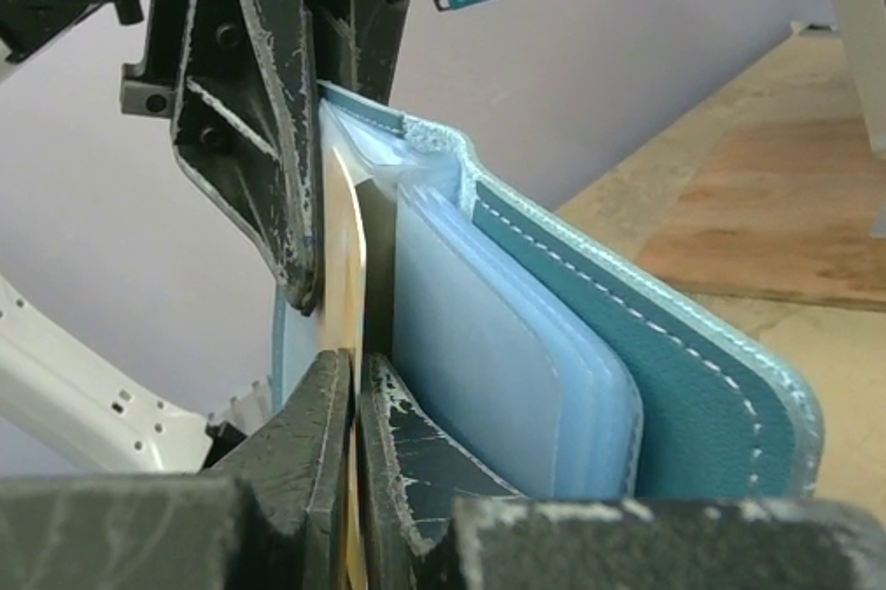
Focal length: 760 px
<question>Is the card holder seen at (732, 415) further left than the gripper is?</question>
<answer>No</answer>
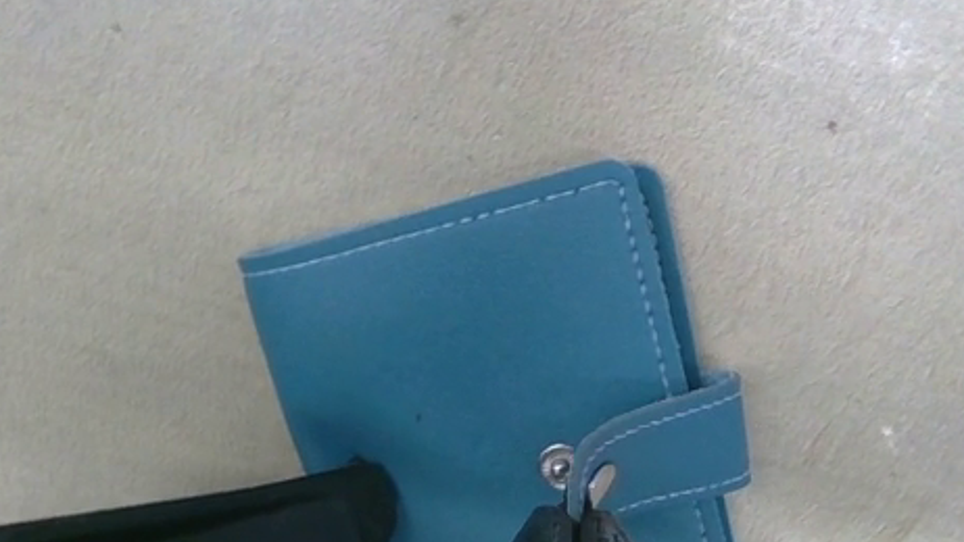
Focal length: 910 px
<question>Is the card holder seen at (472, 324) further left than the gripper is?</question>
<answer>Yes</answer>
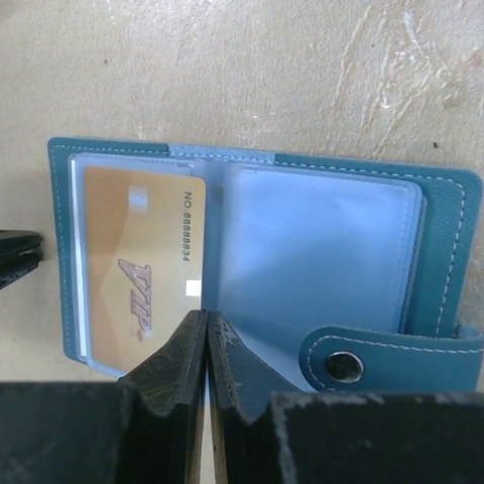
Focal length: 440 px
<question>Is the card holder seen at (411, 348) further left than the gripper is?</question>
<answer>No</answer>
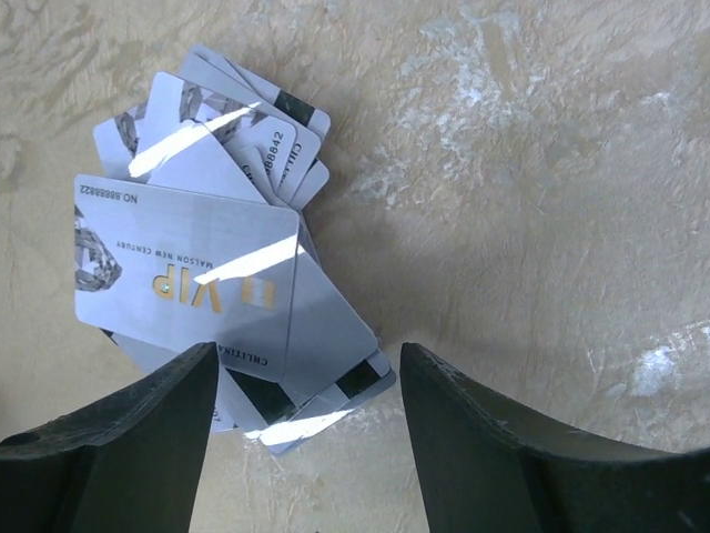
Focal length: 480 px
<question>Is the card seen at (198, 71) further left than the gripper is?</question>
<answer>Yes</answer>
